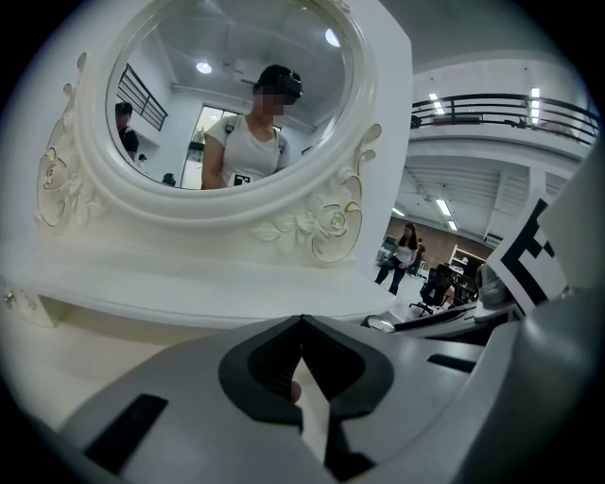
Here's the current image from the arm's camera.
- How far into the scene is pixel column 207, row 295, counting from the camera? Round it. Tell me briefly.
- The depth of pixel column 207, row 295 is 13 cm.
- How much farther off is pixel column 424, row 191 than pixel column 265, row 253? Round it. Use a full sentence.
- From the viewpoint, pixel column 424, row 191 is farther than pixel column 265, row 253 by approximately 260 cm.
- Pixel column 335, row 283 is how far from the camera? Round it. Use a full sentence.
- Pixel column 335, row 283 has a depth from the camera of 24 cm.
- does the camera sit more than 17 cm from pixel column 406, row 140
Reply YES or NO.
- YES
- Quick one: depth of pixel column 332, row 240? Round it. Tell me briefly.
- The depth of pixel column 332, row 240 is 27 cm.
